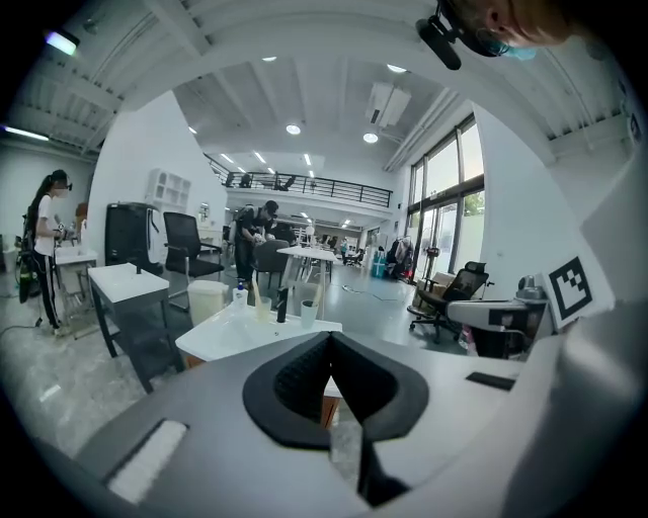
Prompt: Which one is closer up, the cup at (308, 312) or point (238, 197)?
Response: The cup at (308, 312)

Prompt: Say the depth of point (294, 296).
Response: Around 2.22 m

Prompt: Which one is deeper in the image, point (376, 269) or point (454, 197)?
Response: Point (376, 269)

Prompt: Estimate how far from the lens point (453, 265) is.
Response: Around 2.72 m

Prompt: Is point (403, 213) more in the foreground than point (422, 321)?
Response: No

